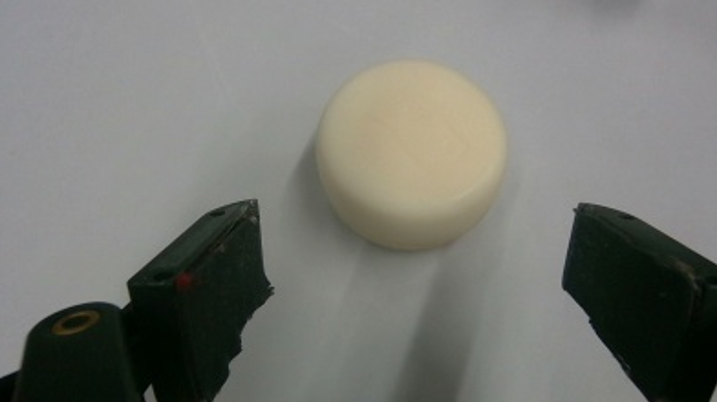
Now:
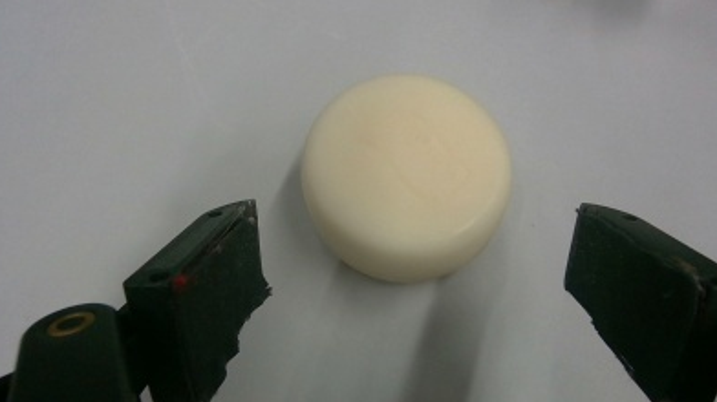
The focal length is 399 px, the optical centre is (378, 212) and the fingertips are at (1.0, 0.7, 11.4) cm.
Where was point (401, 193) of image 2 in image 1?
[405, 163]
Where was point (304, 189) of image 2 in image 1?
[318, 162]
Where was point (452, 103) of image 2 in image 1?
[453, 85]
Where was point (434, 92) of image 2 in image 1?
[437, 75]
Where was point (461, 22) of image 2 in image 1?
[464, 17]
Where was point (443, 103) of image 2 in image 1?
[445, 85]
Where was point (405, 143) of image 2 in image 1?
[409, 120]
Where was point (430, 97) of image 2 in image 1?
[433, 80]
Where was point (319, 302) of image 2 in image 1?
[328, 279]
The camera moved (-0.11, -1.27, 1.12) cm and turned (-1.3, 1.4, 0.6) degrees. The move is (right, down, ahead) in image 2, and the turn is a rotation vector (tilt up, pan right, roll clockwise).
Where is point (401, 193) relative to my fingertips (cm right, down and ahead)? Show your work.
Same point in image 1: (405, 163)
Lens distortion: small
With the camera's turn undone = (405, 163) rotated by (1.3, -1.4, -0.6) degrees = (395, 154)
Parallax in y = 154 - 193 = -39 px
Pixels from centre = 154 - 212 = -58 px
Depth = (focal length · move down - pixels from centre · move ahead) / parallax = (399 · (-1.27) - (-58) · 1.12) / (-39) = (-506.73 - (-64.96)) / (-39) = -441.77 / (-39) = 11.3 cm
Right of the camera = (x - centre x) · depth / focal length = (401 - 378) · 11.3 / 399 = 0.7 cm
Down from the camera = (y - centre y) · depth / focal length = (193 - 212) · 11.3 / 399 = -0.5 cm
From the fingertips = (right, down, depth) - fingertips = (0.7, -0.5, 11.3) - (1.0, 0.7, 11.4) = (-0.3, -1.2, -0.1) cm
Between the fingers? maybe
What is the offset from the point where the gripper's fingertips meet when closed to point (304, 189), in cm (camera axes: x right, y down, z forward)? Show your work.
Same point in image 1: (318, 162)
Lens distortion: small
With the camera's turn undone = (318, 162) rotated by (1.3, -1.4, -0.6) degrees = (307, 153)
Parallax in y = 153 - 189 = -36 px
Pixels from centre = 153 - 212 = -59 px
Depth = (focal length · move down - pixels from centre · move ahead) / parallax = (399 · (-1.27) - (-59) · 1.12) / (-36) = (-506.73 - (-66.08)) / (-36) = -440.65 / (-36) = 12.2 cm
Right of the camera = (x - centre x) · depth / focal length = (304 - 378) · 12.2 / 399 = -2.3 cm
Down from the camera = (y - centre y) · depth / focal length = (189 - 212) · 12.2 / 399 = -0.7 cm
From the fingertips = (right, down, depth) - fingertips = (-2.3, -0.7, 12.2) - (1.0, 0.7, 11.4) = (-3.3, -1.4, 0.8) cm
Between the fingers? maybe
